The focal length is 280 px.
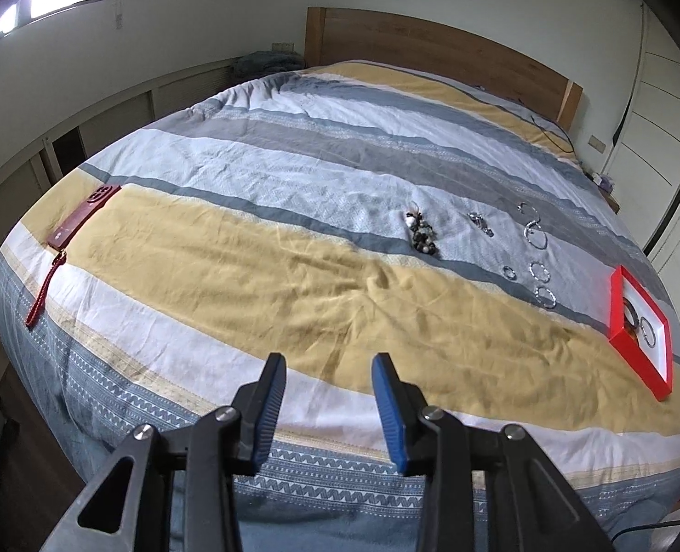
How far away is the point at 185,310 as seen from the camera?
0.239 meters

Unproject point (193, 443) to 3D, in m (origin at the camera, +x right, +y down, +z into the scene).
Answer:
(-0.038, 0.044, 0.057)

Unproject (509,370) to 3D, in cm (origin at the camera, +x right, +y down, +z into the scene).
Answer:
(16.9, 9.2, 23.2)

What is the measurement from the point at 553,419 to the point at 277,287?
0.320m

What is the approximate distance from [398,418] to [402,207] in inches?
14.03

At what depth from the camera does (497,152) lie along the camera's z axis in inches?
27.91

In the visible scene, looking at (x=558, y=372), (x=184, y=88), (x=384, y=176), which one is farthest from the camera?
(x=184, y=88)

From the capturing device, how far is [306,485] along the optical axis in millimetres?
143

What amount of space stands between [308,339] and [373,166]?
0.362m

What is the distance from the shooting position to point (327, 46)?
1.401 m

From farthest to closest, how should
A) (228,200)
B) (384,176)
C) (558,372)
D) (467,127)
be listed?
1. (467,127)
2. (384,176)
3. (228,200)
4. (558,372)

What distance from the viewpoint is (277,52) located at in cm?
147.9

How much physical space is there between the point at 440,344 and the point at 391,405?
0.609ft

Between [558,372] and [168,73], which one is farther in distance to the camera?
[168,73]

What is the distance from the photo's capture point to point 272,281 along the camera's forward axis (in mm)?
278

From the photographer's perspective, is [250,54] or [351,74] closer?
[351,74]

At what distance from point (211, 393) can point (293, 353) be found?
0.256ft

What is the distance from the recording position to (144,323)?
21.7cm

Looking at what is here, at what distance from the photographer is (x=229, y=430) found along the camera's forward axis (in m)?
0.066

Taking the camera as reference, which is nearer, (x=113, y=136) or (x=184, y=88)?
(x=113, y=136)

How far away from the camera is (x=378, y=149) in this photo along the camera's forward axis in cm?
54.5

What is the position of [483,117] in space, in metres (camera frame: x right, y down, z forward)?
(0.705, -0.773, 1.089)

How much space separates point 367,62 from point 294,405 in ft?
5.410
